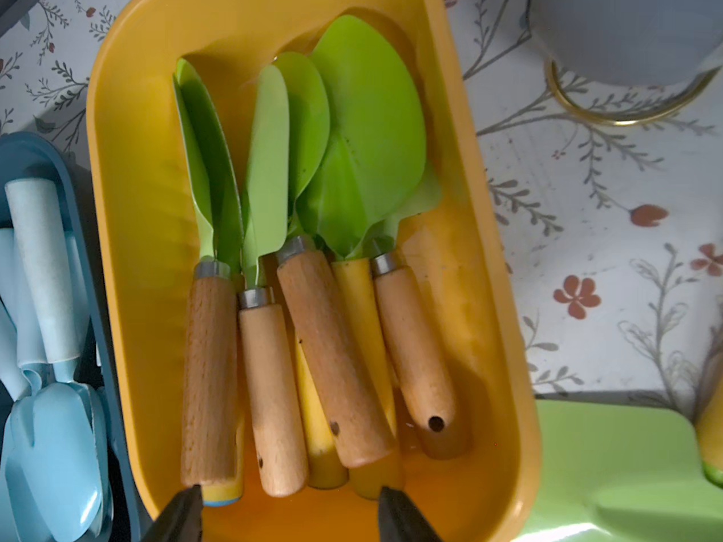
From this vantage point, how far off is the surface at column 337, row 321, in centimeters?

15.1 cm

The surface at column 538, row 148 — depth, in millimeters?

194 mm

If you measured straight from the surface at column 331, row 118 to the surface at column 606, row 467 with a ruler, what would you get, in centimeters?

17.5 cm

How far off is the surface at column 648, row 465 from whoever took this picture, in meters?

0.166 m

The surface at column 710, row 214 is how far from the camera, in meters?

0.180 m

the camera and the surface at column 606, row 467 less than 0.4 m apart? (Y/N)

Y

